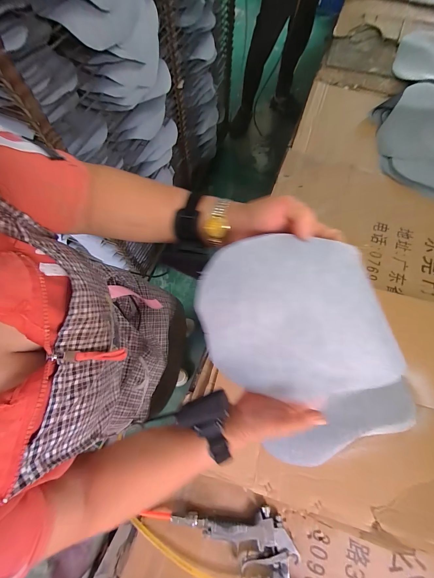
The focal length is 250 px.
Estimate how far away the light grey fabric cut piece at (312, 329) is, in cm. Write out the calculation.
Edges: (198, 319), (385, 319)
Actual span: about 22.1 cm
Span in the image = 385 - 198 = 187 px
Distance = focal length * actual span / span in the image = 250 * 22.1 / 187 = 29.5 cm
